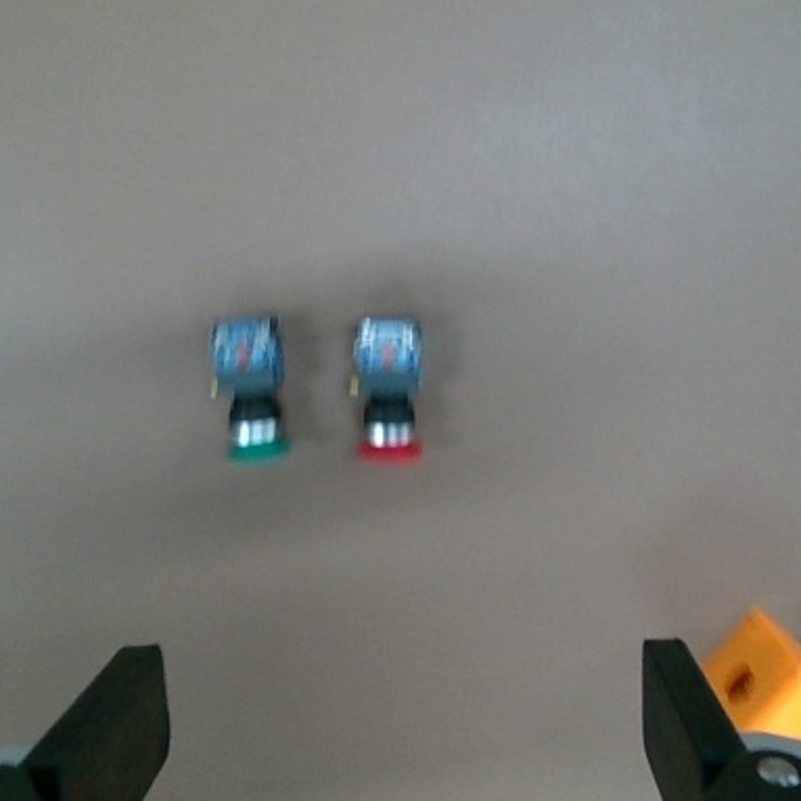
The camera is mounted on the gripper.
On which side, left or right, of the fingers is the orange block?
Answer:
right
how far do the fingers have to go forward to get to the orange block
In centimetres, please.
Answer:
25.2
